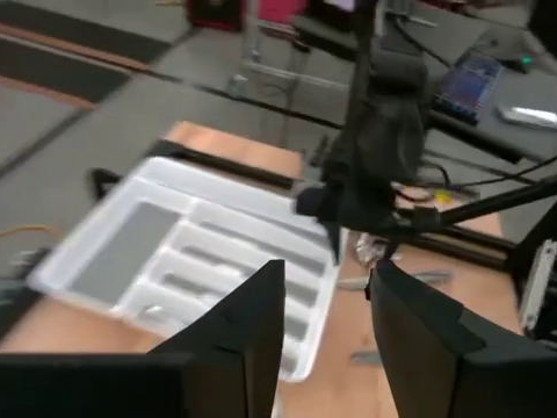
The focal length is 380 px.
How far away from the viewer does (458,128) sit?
0.905 meters

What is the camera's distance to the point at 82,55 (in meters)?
2.659

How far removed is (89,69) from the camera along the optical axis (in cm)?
255.4

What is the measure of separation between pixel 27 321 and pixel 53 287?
0.193 feet

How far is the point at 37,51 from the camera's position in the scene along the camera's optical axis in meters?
2.618

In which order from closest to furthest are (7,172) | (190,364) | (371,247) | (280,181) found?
(190,364) → (371,247) → (280,181) → (7,172)

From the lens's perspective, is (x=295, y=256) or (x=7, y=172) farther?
(x=7, y=172)

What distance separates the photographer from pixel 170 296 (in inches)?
21.05

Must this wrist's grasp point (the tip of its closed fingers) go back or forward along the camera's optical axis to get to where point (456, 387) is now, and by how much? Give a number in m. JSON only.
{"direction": "back", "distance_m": 0.049}

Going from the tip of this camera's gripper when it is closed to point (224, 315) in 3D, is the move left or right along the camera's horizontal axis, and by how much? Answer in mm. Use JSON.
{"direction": "left", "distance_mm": 26}

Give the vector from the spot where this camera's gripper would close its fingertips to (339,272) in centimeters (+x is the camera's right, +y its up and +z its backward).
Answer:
(8.7, -8.6, -51.8)

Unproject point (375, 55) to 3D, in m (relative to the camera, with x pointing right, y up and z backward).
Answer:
(0.106, 0.167, -0.404)

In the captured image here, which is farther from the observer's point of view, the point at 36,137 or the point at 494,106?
the point at 36,137

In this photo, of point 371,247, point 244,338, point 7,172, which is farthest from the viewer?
point 7,172

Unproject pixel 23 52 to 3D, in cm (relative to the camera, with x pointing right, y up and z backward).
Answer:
(-169.5, 104.0, -258.0)

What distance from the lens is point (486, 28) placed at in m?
1.374

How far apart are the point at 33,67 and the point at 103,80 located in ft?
1.475

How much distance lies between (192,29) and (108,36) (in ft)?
2.226

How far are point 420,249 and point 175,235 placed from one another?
0.434 m

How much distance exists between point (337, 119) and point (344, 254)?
189.3cm

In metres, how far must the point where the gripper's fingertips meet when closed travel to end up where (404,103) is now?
0.331

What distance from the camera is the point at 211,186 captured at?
0.676 m

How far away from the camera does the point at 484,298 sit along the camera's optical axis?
62.4 centimetres

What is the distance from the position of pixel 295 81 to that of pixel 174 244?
232.3 cm

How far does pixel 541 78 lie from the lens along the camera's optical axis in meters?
1.171

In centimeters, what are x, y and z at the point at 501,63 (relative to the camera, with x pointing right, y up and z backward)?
(73.0, 47.6, -118.7)
